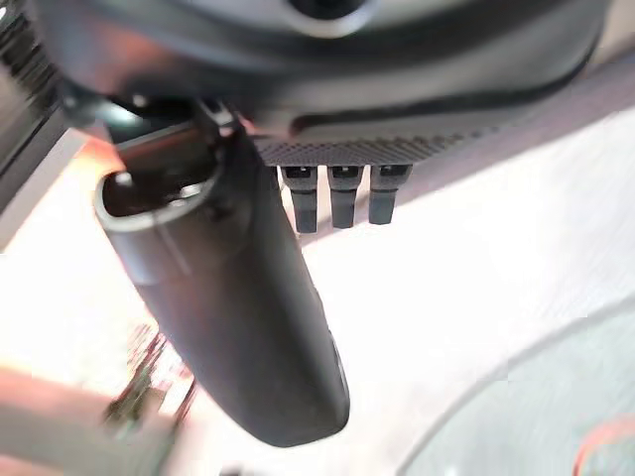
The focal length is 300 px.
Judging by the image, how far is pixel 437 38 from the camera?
0.04 meters

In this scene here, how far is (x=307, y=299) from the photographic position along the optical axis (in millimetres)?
85

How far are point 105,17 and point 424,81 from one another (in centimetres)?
4.7

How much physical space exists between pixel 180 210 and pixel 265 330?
0.04 m

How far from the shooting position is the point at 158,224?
5.4 cm

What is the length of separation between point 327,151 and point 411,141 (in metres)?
0.02

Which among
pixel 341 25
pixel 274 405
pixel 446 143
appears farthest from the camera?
pixel 274 405

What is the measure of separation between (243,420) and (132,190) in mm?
73

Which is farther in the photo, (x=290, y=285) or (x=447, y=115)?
(x=290, y=285)

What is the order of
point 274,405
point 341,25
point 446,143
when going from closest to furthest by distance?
point 341,25, point 446,143, point 274,405

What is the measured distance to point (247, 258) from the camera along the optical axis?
6.5 centimetres

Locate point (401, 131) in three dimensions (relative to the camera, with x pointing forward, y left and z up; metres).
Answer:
(0.060, -0.017, 0.023)

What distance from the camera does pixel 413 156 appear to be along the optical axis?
2.86 inches

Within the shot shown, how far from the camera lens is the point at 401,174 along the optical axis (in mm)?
112

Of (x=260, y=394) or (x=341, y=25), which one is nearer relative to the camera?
(x=341, y=25)

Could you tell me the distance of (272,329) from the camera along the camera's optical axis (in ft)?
0.25

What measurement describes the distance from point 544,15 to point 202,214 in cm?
6.2

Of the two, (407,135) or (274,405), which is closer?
(407,135)

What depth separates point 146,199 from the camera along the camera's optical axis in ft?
0.20

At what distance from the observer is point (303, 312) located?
8.3 centimetres

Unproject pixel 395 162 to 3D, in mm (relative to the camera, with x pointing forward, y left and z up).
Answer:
(76, -20, 22)

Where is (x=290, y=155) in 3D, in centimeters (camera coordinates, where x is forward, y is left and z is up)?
(7.3, 0.6, 2.2)
